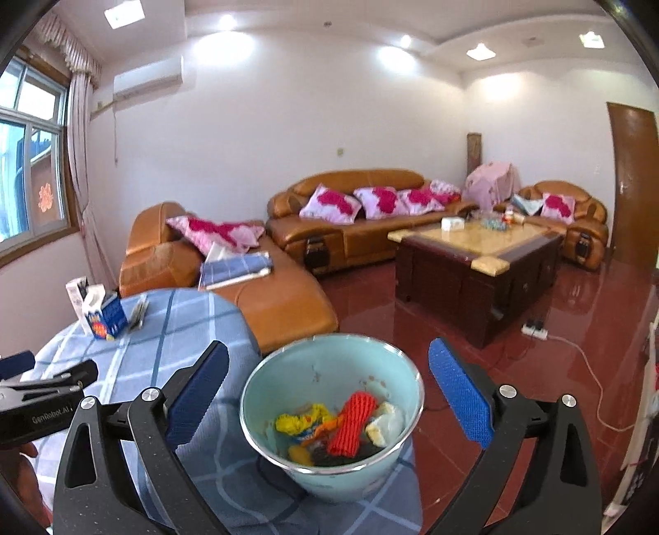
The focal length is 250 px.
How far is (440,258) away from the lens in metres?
1.22

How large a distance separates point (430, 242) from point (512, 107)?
3.58 meters

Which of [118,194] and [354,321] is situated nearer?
[354,321]

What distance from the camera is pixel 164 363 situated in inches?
12.61

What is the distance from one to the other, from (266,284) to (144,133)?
2379 mm

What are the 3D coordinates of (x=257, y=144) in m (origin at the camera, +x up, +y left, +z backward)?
(1.366, 0.744, -2.464)

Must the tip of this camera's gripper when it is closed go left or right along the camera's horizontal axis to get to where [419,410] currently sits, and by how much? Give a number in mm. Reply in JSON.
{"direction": "right", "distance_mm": 97}

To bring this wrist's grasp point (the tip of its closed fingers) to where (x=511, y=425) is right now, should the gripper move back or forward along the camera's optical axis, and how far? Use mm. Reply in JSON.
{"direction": "back", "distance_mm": 79}

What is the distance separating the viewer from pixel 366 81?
268.5cm

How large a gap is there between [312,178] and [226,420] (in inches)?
102.90

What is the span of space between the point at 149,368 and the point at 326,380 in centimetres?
29.3

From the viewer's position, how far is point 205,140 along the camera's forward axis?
7.298ft

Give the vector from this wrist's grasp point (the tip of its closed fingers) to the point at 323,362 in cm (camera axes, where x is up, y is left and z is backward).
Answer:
(-11.0, 0.4, -25.9)

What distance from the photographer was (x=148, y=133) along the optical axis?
1.92 metres

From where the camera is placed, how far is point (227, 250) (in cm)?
148.1

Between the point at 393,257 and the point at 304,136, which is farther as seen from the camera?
the point at 304,136

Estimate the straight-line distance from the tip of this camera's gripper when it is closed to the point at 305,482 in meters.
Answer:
0.23

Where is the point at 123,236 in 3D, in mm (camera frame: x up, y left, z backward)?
(360, 2174, -2085)

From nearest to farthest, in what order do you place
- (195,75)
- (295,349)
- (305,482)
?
(305,482)
(295,349)
(195,75)

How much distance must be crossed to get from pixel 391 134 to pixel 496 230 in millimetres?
2262

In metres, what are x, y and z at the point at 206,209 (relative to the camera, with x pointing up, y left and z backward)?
(0.642, 1.270, -2.439)

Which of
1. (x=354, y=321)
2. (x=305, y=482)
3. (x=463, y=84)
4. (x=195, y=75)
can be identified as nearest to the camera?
(x=305, y=482)

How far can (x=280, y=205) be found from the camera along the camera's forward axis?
243.6 cm

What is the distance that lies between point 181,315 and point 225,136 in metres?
2.51

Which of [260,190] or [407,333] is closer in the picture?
[407,333]

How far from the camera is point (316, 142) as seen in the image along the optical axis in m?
2.71

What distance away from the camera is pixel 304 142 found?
2651 mm
